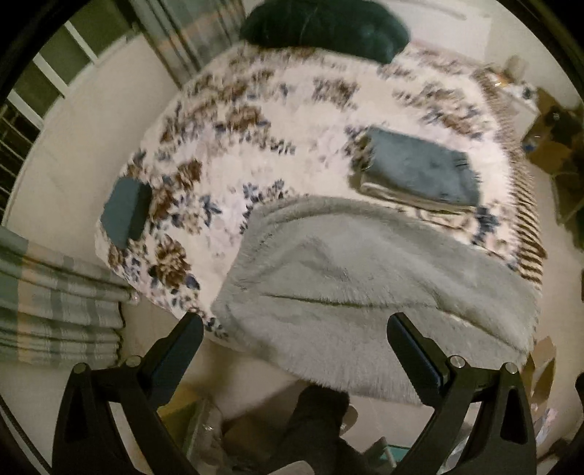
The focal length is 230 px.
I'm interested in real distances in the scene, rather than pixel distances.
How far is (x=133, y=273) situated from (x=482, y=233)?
3.493 feet

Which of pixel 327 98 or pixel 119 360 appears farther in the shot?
pixel 119 360

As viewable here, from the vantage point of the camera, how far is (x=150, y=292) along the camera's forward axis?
58.8 centimetres

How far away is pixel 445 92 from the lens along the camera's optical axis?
1.962ft

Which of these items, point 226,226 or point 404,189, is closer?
point 404,189

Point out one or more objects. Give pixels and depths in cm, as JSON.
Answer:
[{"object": "towel", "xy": [365, 292], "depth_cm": 45.8}, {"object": "bed", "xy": [285, 121], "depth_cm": 64.3}]

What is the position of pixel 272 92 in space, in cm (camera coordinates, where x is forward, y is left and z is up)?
(70.5, 8.4, 59.4)

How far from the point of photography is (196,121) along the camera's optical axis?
2.410ft

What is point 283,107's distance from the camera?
665 mm

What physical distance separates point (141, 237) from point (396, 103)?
99.8 centimetres

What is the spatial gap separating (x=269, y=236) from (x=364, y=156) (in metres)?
0.34

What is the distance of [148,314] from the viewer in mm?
1049

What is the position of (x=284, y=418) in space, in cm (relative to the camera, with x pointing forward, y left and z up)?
(77.7, 4.3, -75.6)

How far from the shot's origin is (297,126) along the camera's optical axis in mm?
626

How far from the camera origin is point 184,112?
0.78m

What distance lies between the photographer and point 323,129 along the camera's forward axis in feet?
1.99

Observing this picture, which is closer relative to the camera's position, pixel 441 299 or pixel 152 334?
pixel 441 299

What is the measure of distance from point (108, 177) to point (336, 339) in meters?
1.38
